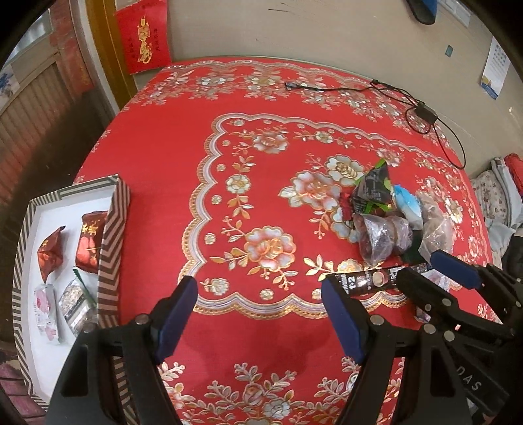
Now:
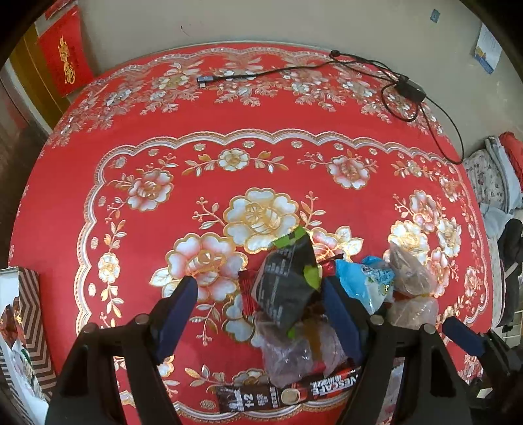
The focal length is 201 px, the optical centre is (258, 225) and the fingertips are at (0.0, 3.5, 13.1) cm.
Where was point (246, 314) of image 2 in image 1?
[345, 220]
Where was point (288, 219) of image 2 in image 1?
[360, 174]
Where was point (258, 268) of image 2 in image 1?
[349, 193]
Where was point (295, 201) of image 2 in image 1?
[362, 165]
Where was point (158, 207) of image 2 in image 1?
[280, 152]
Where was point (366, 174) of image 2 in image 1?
[398, 160]
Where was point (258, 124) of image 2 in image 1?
[334, 121]
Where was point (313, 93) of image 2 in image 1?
[362, 108]
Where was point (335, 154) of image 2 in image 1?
[380, 146]
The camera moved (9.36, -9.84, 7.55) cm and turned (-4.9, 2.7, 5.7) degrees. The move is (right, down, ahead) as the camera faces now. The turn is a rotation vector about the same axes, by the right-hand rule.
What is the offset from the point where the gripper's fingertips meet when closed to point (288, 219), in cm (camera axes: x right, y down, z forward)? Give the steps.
In image 1: (360, 174)
Lens distortion: too large to triangulate
Depth ≈ 16.4 cm
Right of the camera = (x - centre x) × depth / focal length = (288 - 258) × 16.4 / 201 = 2.4 cm
Down from the camera = (y - centre y) × depth / focal length = (219 - 225) × 16.4 / 201 = -0.5 cm
From the fingertips = (right, down, depth) - fingertips = (2.4, -0.5, 16.4) - (0.0, 3.5, 13.1) = (2.4, -4.0, 3.3) cm
Between the fingers? no
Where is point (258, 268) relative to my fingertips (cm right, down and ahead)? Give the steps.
In image 1: (349, 193)
Lens distortion: small
Without the rotation = (349, 193) rotated by (4.9, -2.7, -5.7) degrees = (335, 167)
Shift in y = 167 - 268 = -101 px
Pixels from centre = 167 - 225 = -58 px
Depth = (focal length × move down - pixels from centre × move ahead) / shift = (201 × (-9.84) - (-58) × 7.55) / (-101) = (-1977.84 - (-437.9)) / (-101) = -1539.94 / (-101) = 15.2 cm
Right of the camera = (x - centre x) × depth / focal length = (258 - 258) × 15.2 / 201 = 0.0 cm
Down from the camera = (y - centre y) × depth / focal length = (268 - 225) × 15.2 / 201 = 3.3 cm
From the fingertips = (right, down, depth) - fingertips = (0.0, 3.3, 15.2) - (0.0, 3.5, 13.1) = (0.0, -0.2, 2.1) cm
Between the fingers? no
